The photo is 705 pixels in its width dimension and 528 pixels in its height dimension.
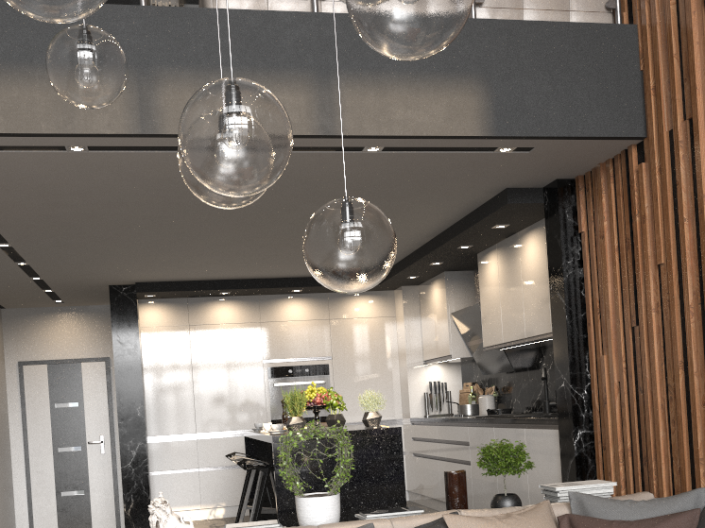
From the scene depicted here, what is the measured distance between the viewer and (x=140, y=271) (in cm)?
752

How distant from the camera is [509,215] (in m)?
5.80

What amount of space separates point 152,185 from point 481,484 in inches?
141

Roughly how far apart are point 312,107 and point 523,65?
3.74 feet

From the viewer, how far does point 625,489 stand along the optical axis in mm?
4705

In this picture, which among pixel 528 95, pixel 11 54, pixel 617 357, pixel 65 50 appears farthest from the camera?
pixel 617 357

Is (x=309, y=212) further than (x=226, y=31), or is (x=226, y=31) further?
(x=309, y=212)

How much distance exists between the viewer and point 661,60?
4.47 metres

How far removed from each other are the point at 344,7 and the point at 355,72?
387 millimetres

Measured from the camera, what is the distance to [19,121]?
3900 millimetres

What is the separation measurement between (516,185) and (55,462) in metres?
6.25

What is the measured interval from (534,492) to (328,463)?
1.47 meters

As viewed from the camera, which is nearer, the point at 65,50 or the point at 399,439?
the point at 65,50

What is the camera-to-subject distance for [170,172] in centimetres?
463

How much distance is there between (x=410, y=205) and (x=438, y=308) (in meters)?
2.63

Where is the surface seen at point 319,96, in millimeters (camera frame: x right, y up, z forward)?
(-159, 799, 4231)

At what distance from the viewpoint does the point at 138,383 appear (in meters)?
8.02

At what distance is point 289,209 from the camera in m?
5.62

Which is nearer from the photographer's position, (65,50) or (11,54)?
(65,50)

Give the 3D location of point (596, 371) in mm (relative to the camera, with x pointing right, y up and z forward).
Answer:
(1507, -659, 5064)

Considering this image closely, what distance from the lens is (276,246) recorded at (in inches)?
269

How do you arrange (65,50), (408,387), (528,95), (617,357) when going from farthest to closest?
(408,387) → (617,357) → (528,95) → (65,50)

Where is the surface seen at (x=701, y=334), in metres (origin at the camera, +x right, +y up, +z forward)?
(1.72, -0.35, 4.07)
